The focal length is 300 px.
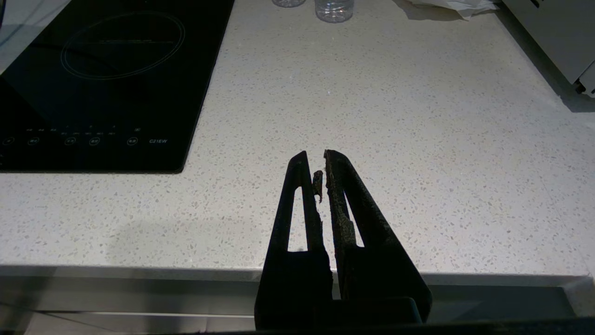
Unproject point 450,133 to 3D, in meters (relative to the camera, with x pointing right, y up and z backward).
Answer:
(0.179, 0.043, -0.350)

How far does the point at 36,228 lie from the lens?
0.293 metres

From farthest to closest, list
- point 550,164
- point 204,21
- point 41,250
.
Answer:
point 204,21
point 550,164
point 41,250

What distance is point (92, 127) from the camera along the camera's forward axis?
36.3 cm

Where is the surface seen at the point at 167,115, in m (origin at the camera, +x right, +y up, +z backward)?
(-0.163, 0.068, -0.372)

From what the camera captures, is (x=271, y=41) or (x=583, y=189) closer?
(x=583, y=189)

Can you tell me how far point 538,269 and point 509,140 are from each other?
151 millimetres

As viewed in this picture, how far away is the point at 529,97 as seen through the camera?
0.383 meters

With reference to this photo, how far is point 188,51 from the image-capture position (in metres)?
0.451

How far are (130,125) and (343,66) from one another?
292 millimetres

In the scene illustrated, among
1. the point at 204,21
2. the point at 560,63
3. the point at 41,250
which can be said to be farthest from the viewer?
the point at 204,21

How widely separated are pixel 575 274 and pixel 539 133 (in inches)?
6.59

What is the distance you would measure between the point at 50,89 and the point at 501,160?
0.580 meters

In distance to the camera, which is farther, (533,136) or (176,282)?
(533,136)

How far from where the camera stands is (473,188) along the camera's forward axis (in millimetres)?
308

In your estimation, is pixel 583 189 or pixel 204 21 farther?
pixel 204 21

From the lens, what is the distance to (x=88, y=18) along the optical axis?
507 millimetres

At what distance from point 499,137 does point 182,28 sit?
0.488 m

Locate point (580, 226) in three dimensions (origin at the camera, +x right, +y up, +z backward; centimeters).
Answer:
(27.2, -5.5, -28.3)

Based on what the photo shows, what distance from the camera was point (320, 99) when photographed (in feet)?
1.267

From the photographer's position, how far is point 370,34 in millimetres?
472

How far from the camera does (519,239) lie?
10.87 inches

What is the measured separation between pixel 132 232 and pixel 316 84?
0.920ft
